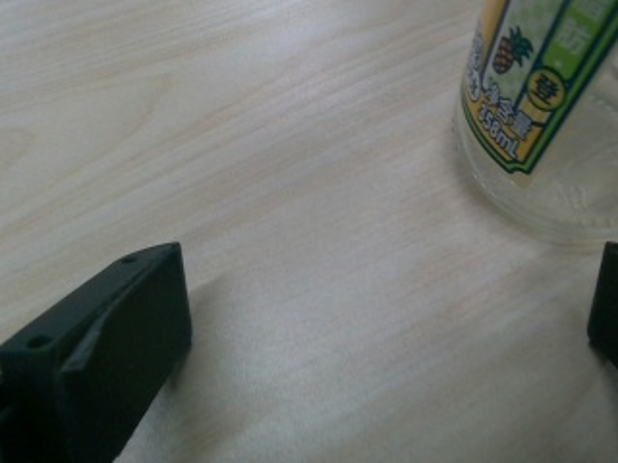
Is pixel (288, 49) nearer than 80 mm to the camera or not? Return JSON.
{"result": false}

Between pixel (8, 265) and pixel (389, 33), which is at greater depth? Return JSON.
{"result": "pixel (389, 33)"}

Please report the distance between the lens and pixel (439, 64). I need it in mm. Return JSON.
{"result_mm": 133}

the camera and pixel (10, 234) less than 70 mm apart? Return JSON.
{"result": false}

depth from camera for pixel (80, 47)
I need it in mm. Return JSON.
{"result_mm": 145}

